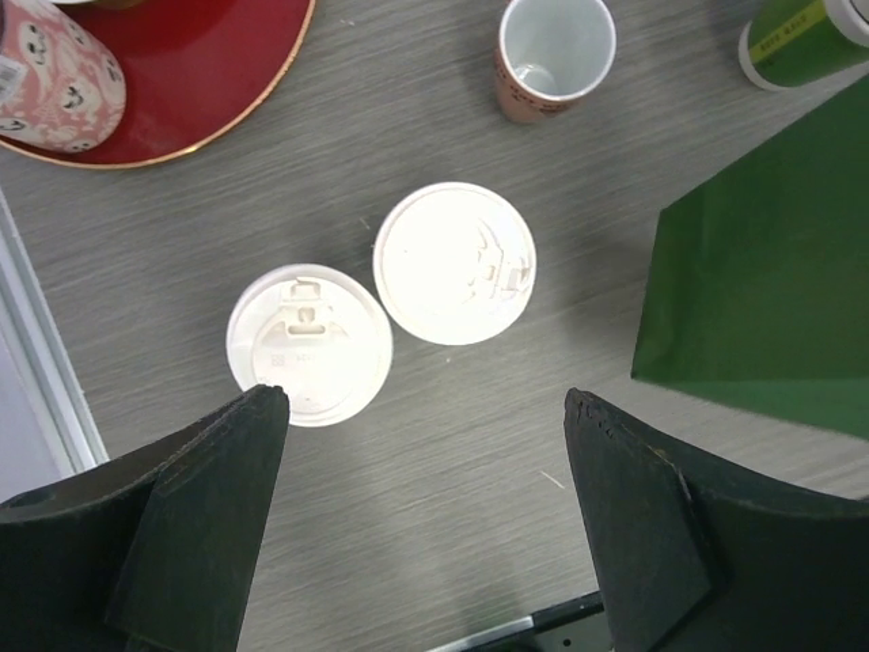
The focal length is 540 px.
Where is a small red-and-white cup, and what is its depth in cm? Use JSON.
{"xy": [554, 55], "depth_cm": 36.4}
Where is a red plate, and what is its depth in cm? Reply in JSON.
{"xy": [177, 82], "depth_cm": 38.0}
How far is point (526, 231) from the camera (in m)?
0.29
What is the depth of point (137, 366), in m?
0.40
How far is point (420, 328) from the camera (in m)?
0.29
